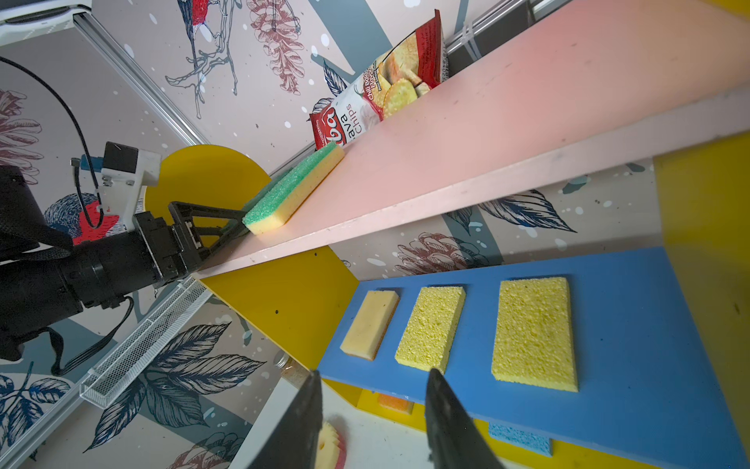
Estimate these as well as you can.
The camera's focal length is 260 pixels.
How far off are the gripper fingertips from the chips bag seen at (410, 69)?
A) 69.7 centimeters B) 33.1 centimeters
-> B) 33.1 centimeters
